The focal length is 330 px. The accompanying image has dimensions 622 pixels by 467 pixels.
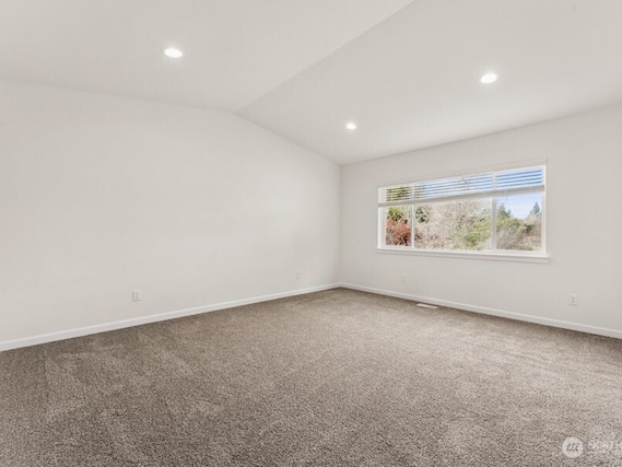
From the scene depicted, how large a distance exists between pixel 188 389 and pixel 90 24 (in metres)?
2.74

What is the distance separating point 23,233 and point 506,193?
5.41m

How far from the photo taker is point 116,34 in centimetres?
261

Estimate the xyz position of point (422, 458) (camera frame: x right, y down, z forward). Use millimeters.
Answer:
(547, 1101, 1584)

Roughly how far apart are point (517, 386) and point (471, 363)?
0.43m

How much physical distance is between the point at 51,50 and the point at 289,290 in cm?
405

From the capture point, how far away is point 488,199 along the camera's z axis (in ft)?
14.3

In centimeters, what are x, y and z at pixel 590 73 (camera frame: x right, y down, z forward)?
(249, -142, 283)

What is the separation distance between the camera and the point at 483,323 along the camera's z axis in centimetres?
387

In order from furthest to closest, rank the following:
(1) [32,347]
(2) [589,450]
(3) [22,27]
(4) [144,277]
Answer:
(4) [144,277], (1) [32,347], (3) [22,27], (2) [589,450]

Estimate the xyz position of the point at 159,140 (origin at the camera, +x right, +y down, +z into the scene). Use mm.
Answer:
(-1851, -1136, 4073)

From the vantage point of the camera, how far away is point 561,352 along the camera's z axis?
292 cm

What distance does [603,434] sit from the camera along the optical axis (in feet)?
5.75

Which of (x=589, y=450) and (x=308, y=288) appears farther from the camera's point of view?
(x=308, y=288)

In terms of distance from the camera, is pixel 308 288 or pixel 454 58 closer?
pixel 454 58

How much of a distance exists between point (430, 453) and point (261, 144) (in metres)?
4.45

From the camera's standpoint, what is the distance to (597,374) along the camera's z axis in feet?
8.15

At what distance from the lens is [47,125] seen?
3383 millimetres

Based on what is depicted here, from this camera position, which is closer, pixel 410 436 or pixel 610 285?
pixel 410 436

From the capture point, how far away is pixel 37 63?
298 centimetres

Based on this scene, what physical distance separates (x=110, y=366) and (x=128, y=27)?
2.67 m

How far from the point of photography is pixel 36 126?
10.9 ft

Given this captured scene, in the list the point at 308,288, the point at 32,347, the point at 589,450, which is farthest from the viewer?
the point at 308,288
